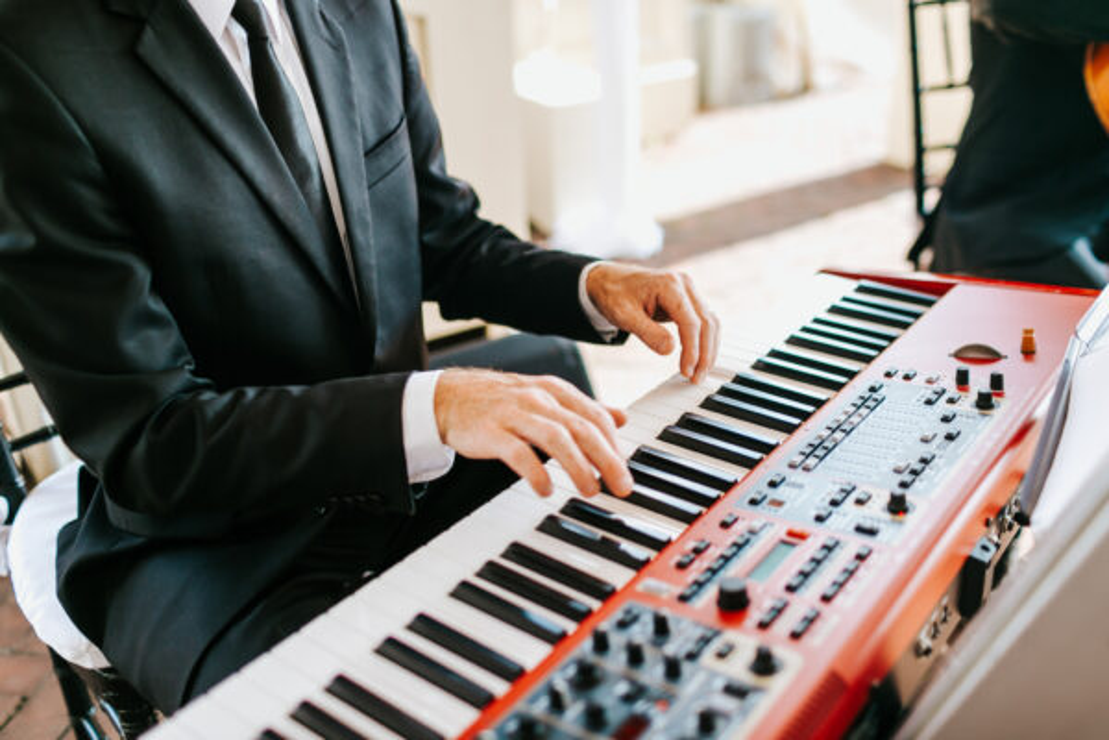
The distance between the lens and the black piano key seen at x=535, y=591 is 112 centimetres.
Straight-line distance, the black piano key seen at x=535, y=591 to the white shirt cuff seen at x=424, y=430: 18 centimetres.
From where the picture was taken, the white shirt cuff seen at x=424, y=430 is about 122 centimetres away.
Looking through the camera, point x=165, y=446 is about 124 centimetres away.
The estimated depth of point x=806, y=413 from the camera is 133 centimetres.
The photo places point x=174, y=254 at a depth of 132 centimetres.
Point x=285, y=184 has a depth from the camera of 135 centimetres.
